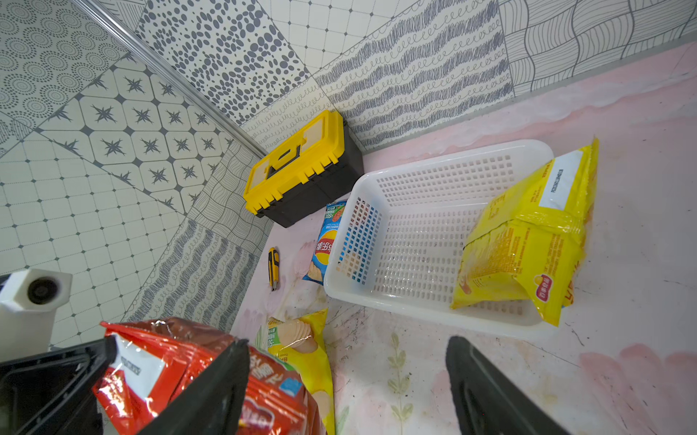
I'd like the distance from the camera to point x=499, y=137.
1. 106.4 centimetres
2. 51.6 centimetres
2.
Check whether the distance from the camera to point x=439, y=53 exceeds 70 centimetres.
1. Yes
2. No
2.
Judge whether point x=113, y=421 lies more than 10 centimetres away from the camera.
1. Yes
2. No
1.
